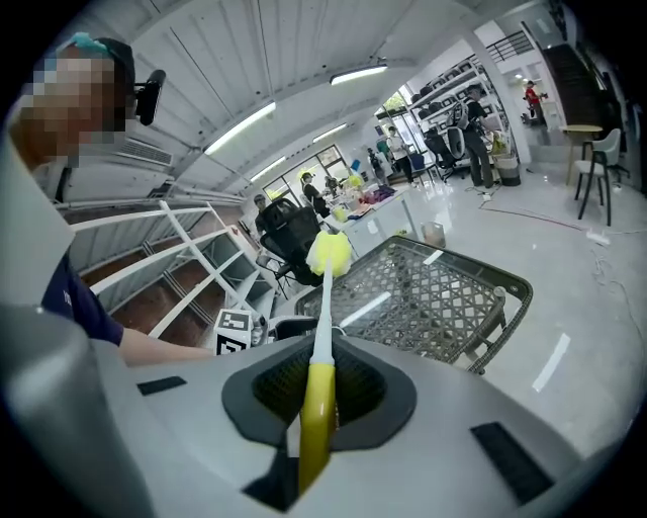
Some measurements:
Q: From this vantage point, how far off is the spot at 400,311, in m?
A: 0.394 m.
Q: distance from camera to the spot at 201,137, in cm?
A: 147.3 cm.
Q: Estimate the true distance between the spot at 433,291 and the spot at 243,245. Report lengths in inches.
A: 102.8 in.
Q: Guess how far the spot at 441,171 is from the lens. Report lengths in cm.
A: 260.3 cm.
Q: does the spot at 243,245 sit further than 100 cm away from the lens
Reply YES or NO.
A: YES.
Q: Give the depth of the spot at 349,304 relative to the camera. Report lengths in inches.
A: 21.6 in.
